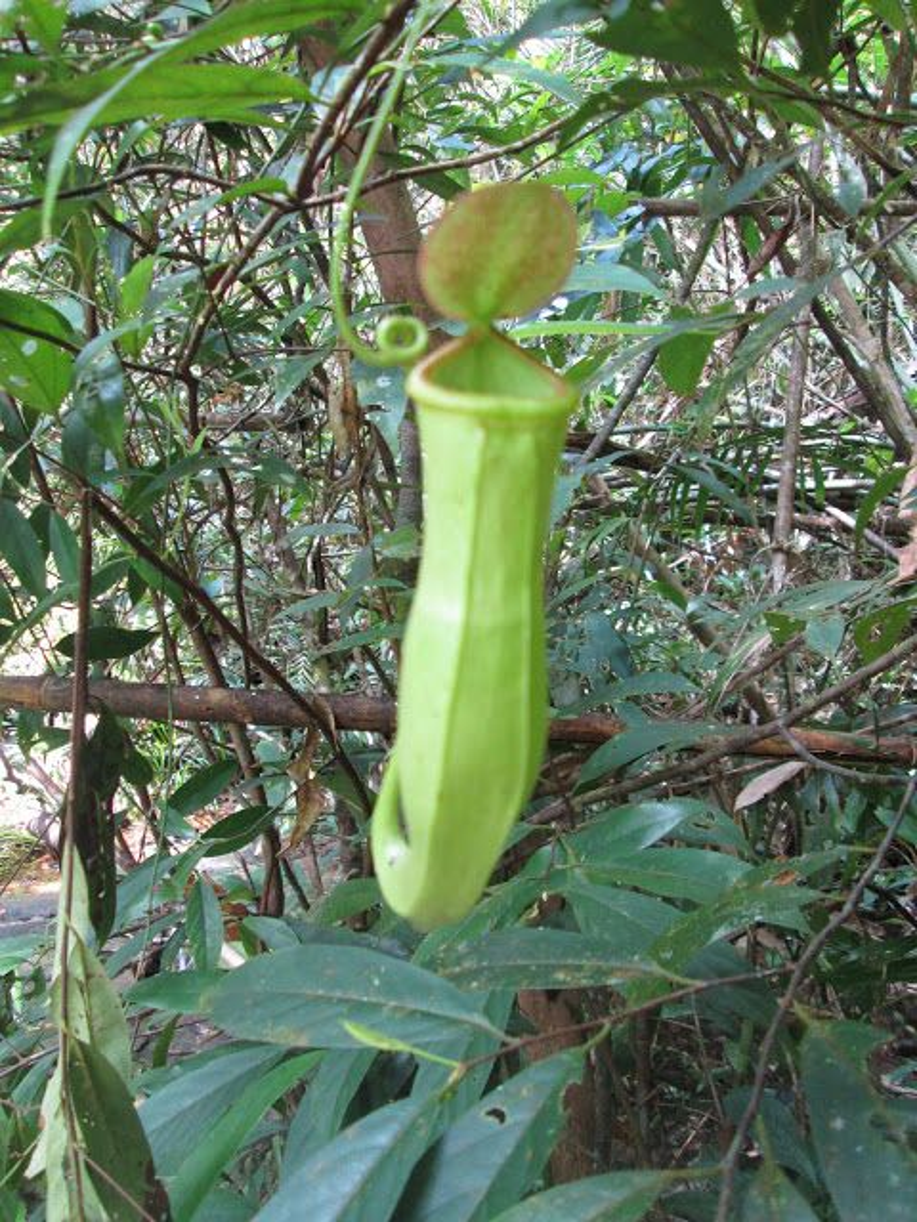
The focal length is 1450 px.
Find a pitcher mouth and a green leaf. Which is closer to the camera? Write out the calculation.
Pitcher mouth: pixel (490, 380), depth: about 37.2 cm
Green leaf: pixel (339, 997), depth: about 47.9 cm
Depths: 37.2 < 47.9
Closer to the camera: pitcher mouth
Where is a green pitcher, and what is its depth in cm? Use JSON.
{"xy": [476, 562], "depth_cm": 32.9}
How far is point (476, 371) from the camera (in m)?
0.371
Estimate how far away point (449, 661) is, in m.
0.326
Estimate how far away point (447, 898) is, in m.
0.334
